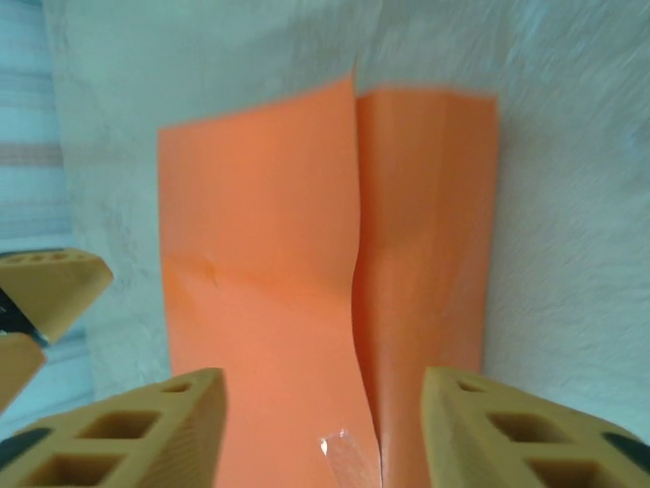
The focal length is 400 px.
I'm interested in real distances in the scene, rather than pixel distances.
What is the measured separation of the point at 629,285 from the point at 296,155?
115mm

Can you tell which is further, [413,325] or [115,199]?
[115,199]

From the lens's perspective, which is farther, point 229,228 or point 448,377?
point 229,228

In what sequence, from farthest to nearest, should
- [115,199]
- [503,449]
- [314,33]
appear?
[115,199] > [314,33] > [503,449]

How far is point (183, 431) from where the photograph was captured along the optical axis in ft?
0.22

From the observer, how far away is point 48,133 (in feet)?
1.97

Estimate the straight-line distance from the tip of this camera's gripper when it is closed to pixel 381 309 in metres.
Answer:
0.03

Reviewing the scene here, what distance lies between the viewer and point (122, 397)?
3.00 inches

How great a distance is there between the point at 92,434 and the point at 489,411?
0.224 ft

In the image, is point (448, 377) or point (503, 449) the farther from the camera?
point (448, 377)

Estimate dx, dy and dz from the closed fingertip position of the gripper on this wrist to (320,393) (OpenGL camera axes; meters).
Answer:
(-0.001, -0.015, -0.035)

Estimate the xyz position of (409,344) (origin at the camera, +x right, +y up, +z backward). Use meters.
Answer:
(0.026, -0.030, -0.118)

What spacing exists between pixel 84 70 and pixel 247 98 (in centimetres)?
33.6

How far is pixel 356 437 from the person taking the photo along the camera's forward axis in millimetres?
124

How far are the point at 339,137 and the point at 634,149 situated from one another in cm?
9.3

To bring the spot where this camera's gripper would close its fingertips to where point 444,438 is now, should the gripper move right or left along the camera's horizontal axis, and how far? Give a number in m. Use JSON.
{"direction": "right", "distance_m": 0.023}

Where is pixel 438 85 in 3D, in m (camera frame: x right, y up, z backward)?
(0.048, 0.065, -0.165)

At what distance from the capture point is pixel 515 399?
74 millimetres

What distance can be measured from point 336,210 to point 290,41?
0.499 ft

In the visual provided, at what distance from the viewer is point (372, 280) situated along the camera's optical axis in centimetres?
11.3

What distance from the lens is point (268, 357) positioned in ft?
0.48

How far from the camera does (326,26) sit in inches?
8.00

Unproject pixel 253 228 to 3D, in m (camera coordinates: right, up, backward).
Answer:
(-0.024, 0.005, -0.141)

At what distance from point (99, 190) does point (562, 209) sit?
1.676ft

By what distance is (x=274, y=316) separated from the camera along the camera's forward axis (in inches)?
5.45

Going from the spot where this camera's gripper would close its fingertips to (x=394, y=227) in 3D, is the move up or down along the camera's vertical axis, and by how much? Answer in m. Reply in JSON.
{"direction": "up", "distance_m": 0.038}

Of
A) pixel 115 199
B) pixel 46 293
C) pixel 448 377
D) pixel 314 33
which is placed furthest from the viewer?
pixel 115 199
